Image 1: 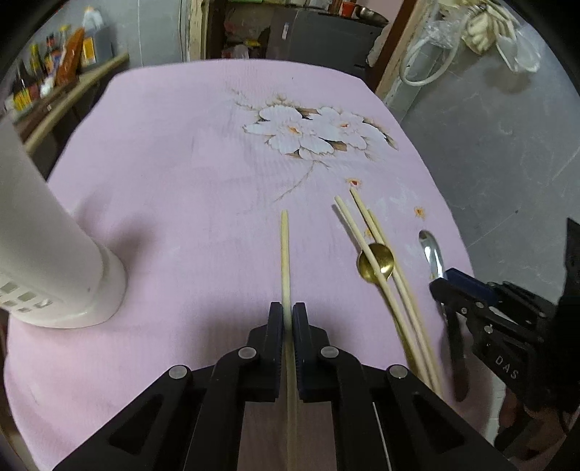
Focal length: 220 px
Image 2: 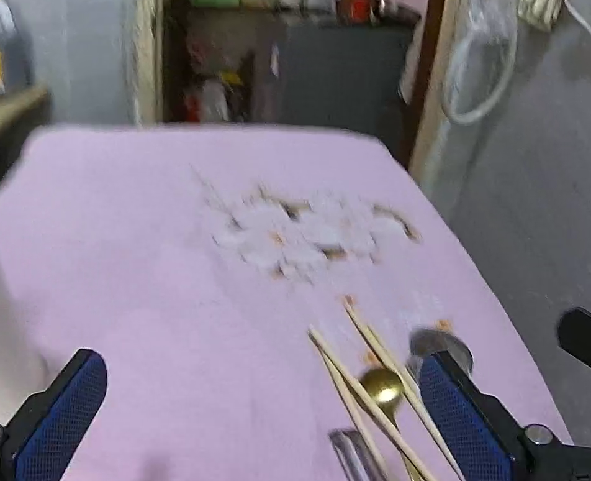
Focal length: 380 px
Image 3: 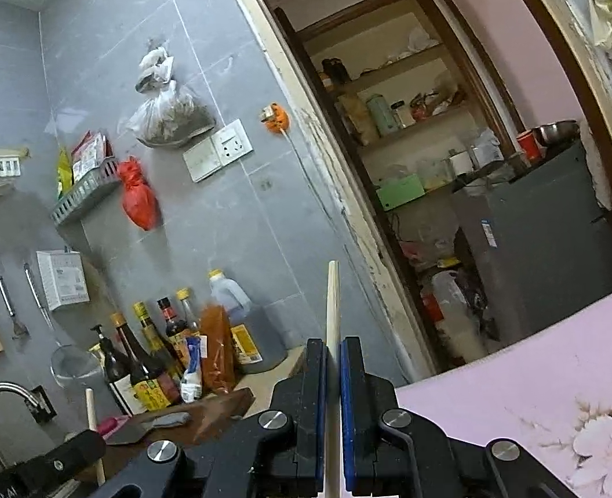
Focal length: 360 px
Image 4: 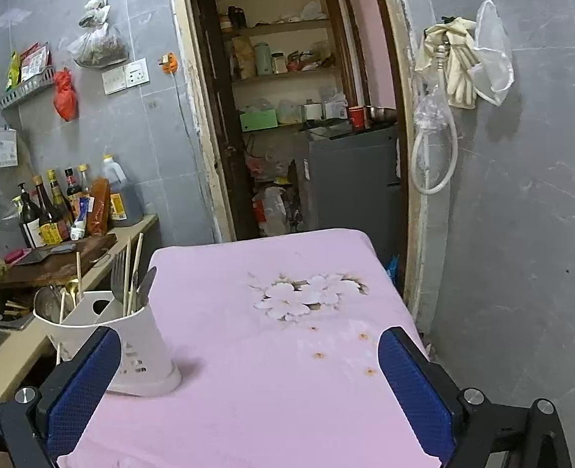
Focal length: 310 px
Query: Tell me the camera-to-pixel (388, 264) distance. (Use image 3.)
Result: 0.795 m
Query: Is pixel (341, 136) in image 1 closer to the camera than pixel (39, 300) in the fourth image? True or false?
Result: True
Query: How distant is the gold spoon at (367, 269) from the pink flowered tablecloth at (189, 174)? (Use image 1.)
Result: 0.156 m
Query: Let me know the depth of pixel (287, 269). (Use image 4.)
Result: 0.595 m
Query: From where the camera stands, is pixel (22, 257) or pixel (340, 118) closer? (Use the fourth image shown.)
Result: Pixel (22, 257)
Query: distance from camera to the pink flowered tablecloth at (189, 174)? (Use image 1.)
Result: 0.163 m
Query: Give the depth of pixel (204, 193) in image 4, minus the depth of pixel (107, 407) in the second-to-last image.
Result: 0.240 m
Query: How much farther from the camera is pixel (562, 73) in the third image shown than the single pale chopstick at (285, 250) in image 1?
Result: 0.760 m
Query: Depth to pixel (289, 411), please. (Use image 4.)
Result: 0.302 m
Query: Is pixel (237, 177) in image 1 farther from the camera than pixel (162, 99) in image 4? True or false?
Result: False
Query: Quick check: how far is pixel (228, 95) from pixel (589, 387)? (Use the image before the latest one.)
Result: 0.871 m
